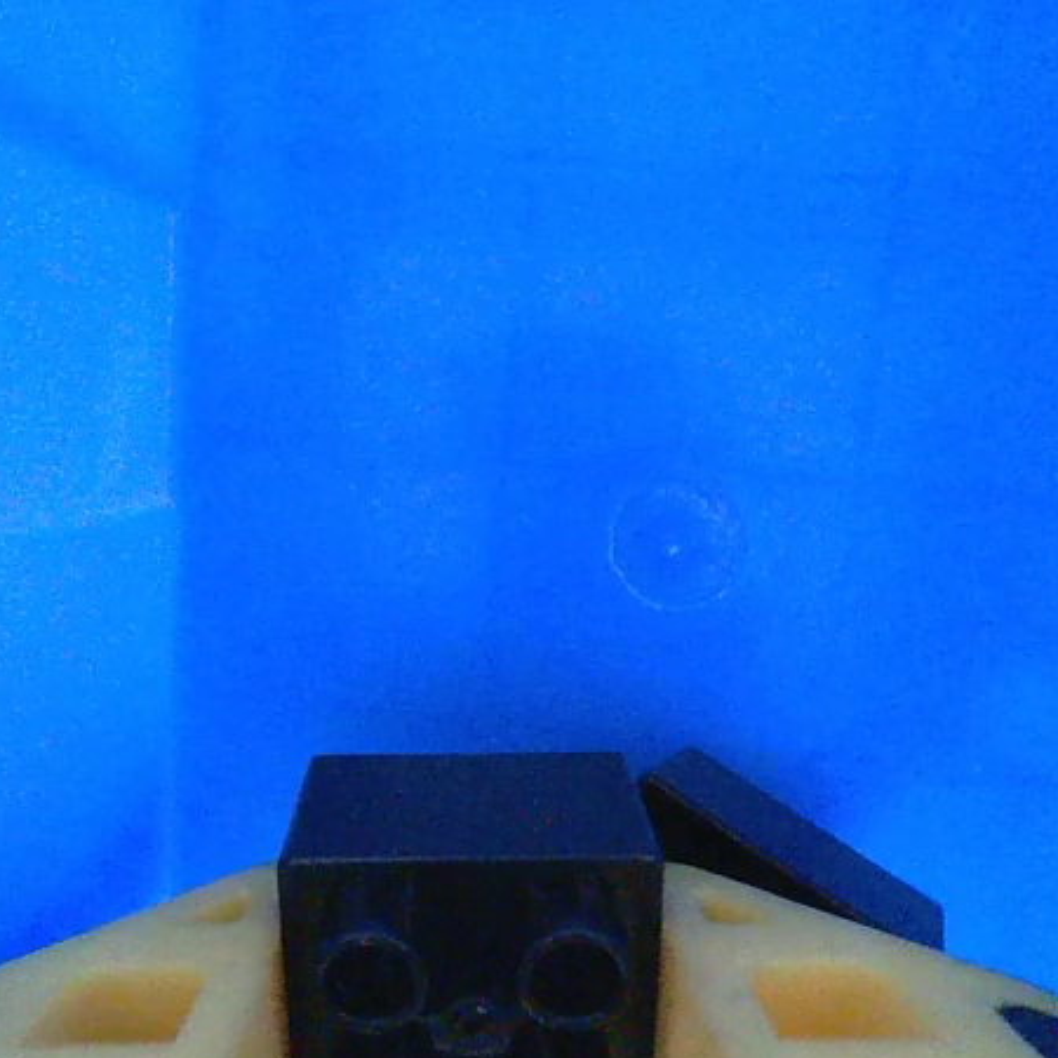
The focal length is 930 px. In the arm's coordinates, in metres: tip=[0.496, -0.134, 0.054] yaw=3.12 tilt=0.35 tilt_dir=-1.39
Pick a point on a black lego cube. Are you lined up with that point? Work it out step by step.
Black lego cube: at (469, 824)
Going straight down, the gripper lands at: (471, 916)
Error right in the image ~ 0.001 m
Error up in the image ~ 0.014 m
Image right, in the arm's axes = (cos(yaw), sin(yaw)) = (cos(3.12), sin(3.12)) = (-1.000, 0.022)
Image up, in the arm's axes = (-sin(yaw), cos(yaw)) = (-0.022, -1.000)
Move = error right * image right + error up * image up = 0.001 * (-1.000, 0.022) + 0.014 * (-0.022, -1.000) = (-0.001, -0.014) m
Target = tip + move = (0.496, -0.134) + (-0.001, -0.014) = (0.495, -0.148) m
Distance to move = sqrt((-0.001)**2 + (-0.014)**2) = 0.014 m
Lined up (within 0.02 m)? 0.014 < 0.02, so yes
